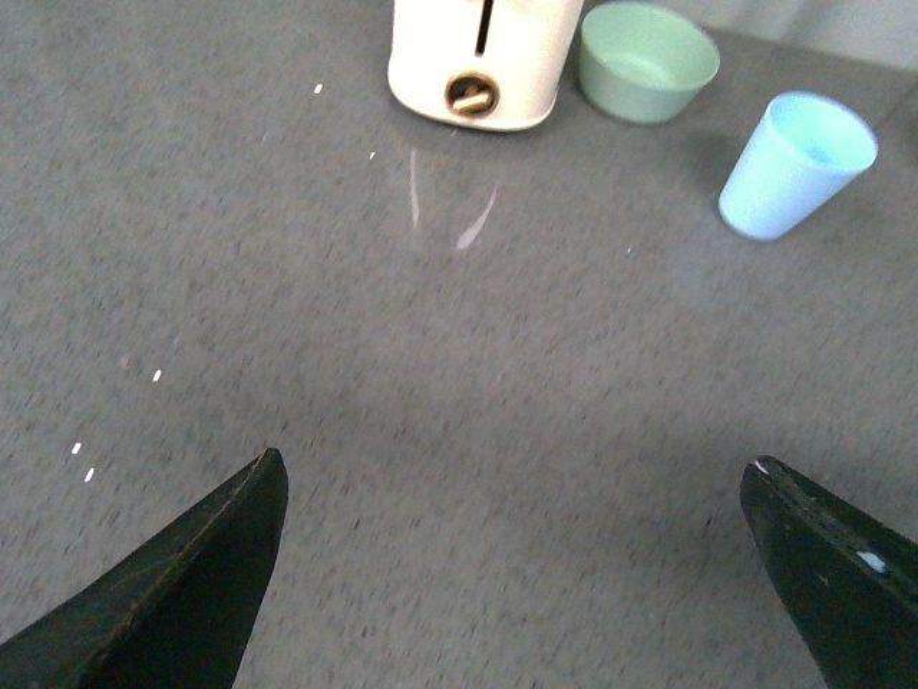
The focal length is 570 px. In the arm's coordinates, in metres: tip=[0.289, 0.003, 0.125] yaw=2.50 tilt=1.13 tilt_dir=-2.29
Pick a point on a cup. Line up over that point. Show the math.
Cup: at (795, 164)
Spot straight below the gripper: (397, 637)
Offset right in the picture ~ 0.229 m
Offset up in the picture ~ 0.275 m
Picture right, in the arm's axes = (cos(yaw), sin(yaw)) = (cos(2.50), sin(2.50)) = (-0.801, 0.598)
Picture up, in the arm's axes = (-sin(yaw), cos(yaw)) = (-0.598, -0.801)
Move = offset right * picture right + offset up * picture up = 0.229 * (-0.801, 0.598) + 0.275 * (-0.598, -0.801) = (-0.348, -0.083) m
New position = tip + move = (0.289, 0.003) + (-0.348, -0.083) = (-0.059, -0.080) m
Length of the move = sqrt((-0.348)**2 + (-0.083)**2) = 0.358 m
Lined up to begin with (within 0.02 m)? 0.358 >= 0.02, so no
